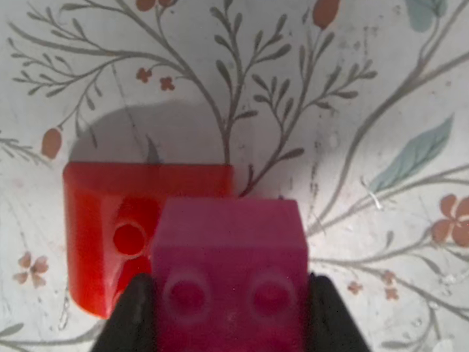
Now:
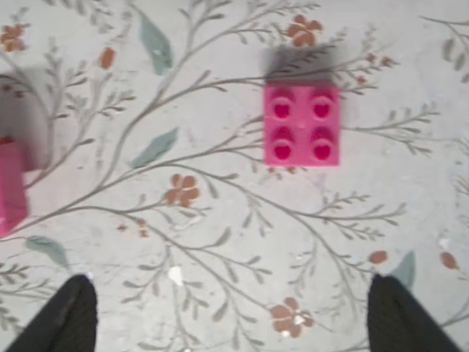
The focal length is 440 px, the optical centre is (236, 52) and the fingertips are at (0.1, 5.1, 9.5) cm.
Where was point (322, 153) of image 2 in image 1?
out of view
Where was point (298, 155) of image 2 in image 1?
out of view
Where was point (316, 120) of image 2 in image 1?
out of view
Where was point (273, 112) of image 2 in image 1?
out of view
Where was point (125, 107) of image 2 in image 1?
[358, 91]
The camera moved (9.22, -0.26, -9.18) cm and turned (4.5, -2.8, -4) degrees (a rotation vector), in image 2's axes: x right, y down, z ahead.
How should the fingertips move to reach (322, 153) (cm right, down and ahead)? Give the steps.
In image 1: out of view, so can't triangulate
Depth: about 18.3 cm
Right of the camera: about 3.6 cm
Down from the camera: about 3.9 cm
Offset = (right, down, depth) - fingertips = (3.6, 3.9, 18.3) - (0.1, 5.1, 9.5) = (3.5, -1.2, 8.8) cm
Would the fingertips close on that exact spot? no
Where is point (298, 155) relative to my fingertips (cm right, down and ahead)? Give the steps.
In image 1: out of view, so can't triangulate
Depth: about 18.5 cm
Right of the camera: about 2.6 cm
Down from the camera: about 4.0 cm
Offset = (right, down, depth) - fingertips = (2.6, 4.0, 18.5) - (0.1, 5.1, 9.5) = (2.5, -1.1, 9.0) cm
Would the fingertips close on that exact spot? no
